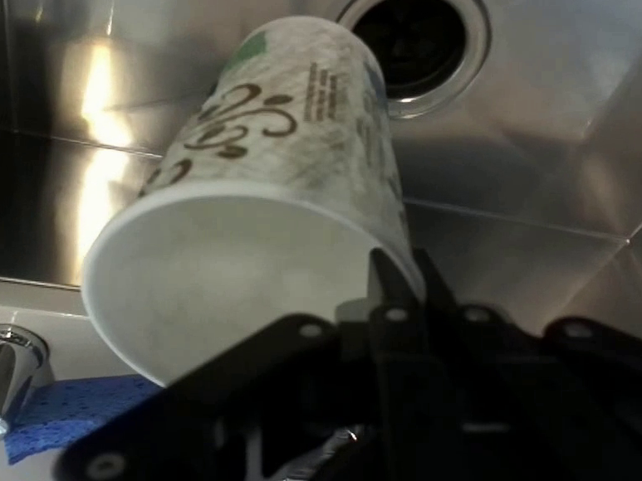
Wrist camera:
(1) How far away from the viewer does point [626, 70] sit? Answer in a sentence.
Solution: Point [626, 70] appears at a camera distance of 473 mm.
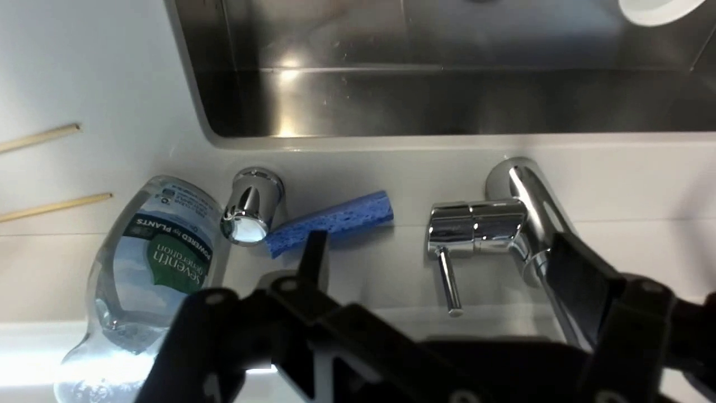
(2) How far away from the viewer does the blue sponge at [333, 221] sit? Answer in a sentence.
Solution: The blue sponge at [333, 221] appears at a camera distance of 342 mm.
